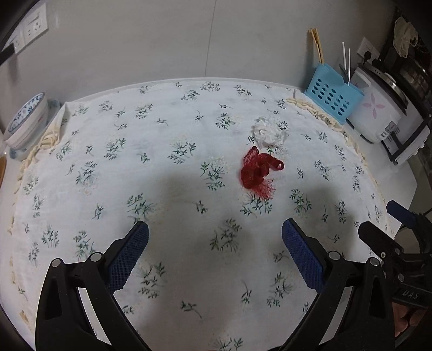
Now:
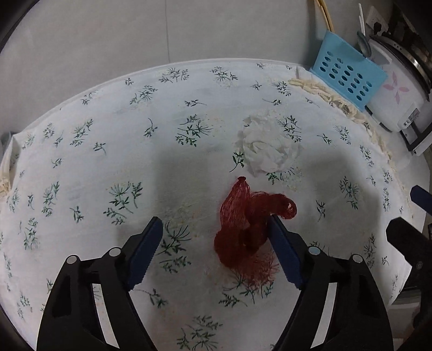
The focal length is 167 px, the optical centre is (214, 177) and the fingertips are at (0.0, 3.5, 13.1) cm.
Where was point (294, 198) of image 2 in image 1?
[283, 163]
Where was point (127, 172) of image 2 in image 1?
[184, 137]
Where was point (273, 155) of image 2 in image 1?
[271, 137]
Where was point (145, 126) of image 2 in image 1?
[195, 114]
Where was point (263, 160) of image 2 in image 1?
[265, 138]
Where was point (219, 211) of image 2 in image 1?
[242, 161]
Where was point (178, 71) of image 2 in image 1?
[212, 84]
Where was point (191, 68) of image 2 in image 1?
[221, 83]
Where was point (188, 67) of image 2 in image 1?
[219, 82]
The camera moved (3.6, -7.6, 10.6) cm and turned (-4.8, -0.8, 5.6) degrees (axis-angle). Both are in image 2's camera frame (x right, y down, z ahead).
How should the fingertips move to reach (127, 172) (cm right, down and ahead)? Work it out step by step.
Match in image 1: (184, 137)
Lens distortion: too large to triangulate
Depth ≈ 14.8 cm
Right of the camera ≈ -8.6 cm
Down from the camera ≈ -0.5 cm
Offset = (right, down, depth) − fingertips = (-8.6, -0.5, 14.8) − (0.0, 3.5, 13.1) = (-8.6, -4.0, 1.7) cm
Between the fingers? no
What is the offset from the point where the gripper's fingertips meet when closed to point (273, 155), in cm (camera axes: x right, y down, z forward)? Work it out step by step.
Match in image 1: (271, 137)
Lens distortion: too large to triangulate
Depth ≈ 13.9 cm
Right of the camera ≈ 5.2 cm
Down from the camera ≈ -1.9 cm
Offset = (right, down, depth) − fingertips = (5.2, -1.9, 13.9) − (0.0, 3.5, 13.1) = (5.2, -5.4, 0.8) cm
Between the fingers? no
